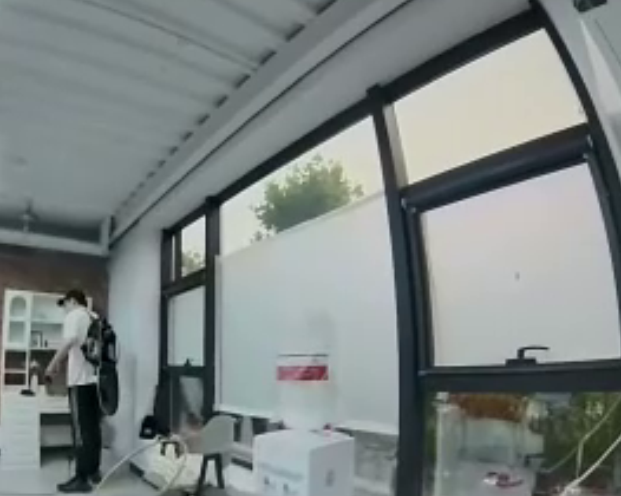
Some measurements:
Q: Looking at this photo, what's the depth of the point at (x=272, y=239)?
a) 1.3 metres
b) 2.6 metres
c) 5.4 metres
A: b
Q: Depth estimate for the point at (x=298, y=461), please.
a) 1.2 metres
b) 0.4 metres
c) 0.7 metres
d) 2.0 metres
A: a
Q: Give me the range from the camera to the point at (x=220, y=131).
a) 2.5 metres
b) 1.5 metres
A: a
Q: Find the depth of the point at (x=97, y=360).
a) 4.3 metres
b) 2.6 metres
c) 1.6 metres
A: b
